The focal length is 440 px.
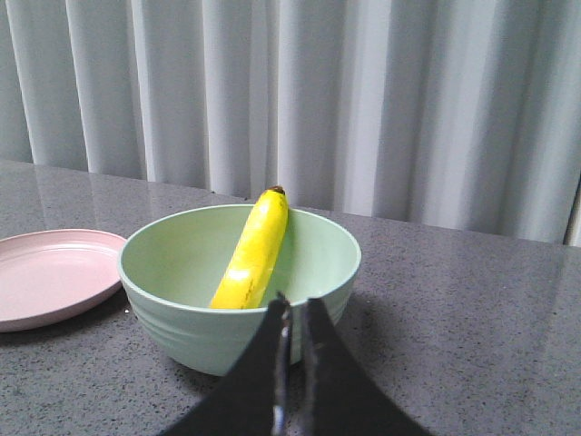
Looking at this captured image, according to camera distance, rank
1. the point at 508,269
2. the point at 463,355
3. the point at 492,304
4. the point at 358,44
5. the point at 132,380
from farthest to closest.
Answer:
the point at 358,44
the point at 508,269
the point at 492,304
the point at 463,355
the point at 132,380

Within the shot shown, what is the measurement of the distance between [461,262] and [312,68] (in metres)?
0.353

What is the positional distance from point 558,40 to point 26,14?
0.898 meters

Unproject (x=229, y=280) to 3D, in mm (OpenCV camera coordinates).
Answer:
(-58, 64, 395)

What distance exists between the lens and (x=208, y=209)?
1.472 ft

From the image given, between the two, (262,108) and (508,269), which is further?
(262,108)

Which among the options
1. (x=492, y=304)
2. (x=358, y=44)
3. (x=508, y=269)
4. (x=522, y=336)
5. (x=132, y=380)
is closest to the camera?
(x=132, y=380)

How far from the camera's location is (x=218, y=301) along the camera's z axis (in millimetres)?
385

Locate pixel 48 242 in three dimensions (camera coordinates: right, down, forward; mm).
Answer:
(-306, 43, 558)

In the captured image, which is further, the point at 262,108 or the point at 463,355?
the point at 262,108

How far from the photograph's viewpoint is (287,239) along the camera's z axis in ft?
1.490

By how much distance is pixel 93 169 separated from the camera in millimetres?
913

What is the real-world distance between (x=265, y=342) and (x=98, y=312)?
0.403 meters

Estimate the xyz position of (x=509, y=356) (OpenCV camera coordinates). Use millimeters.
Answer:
(191, 131, 398)

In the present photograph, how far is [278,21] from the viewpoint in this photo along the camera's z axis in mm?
673

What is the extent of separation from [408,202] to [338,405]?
67.3cm

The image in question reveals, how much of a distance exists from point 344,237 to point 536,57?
0.400 metres

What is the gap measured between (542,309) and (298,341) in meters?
0.460

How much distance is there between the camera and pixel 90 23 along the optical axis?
79.2 centimetres

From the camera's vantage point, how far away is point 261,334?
0.093m

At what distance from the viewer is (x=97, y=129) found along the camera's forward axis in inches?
34.70

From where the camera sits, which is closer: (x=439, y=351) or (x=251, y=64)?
(x=439, y=351)

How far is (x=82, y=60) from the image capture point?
2.694ft
